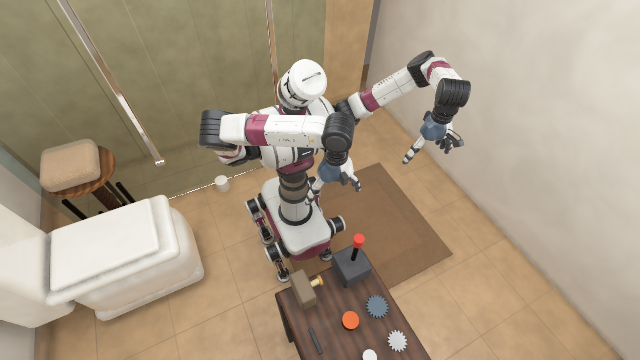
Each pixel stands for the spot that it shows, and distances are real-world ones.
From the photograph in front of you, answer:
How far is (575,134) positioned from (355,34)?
185.1 centimetres

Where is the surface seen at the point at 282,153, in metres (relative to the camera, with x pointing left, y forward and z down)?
(0.136, 1.095, -0.096)

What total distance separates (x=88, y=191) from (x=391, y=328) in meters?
1.745

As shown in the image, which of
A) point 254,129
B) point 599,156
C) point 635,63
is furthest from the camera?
point 599,156

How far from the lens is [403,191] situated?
253.1cm

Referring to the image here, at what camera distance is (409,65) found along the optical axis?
3.486 ft

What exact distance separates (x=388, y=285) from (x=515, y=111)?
1383 millimetres

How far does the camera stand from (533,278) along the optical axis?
211.5cm

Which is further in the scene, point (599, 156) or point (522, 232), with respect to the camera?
point (522, 232)

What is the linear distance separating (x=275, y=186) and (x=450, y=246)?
4.527 ft

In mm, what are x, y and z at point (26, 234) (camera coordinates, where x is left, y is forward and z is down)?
(1417, 1460, 263)

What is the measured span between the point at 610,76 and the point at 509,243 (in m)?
1.286

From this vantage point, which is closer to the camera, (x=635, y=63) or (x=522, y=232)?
(x=635, y=63)

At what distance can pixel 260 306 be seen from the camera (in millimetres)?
1944

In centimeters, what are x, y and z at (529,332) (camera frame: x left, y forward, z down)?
(-131.9, 190.3, 96.0)

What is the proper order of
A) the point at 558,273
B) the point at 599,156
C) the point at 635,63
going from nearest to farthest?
the point at 635,63 < the point at 599,156 < the point at 558,273

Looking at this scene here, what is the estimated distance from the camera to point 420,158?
2.761 meters

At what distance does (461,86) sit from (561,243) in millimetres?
1779

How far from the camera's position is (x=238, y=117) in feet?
2.334

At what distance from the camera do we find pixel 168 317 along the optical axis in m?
1.888

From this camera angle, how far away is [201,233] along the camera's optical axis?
7.350 ft

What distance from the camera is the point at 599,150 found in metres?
1.566

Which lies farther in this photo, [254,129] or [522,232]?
[522,232]
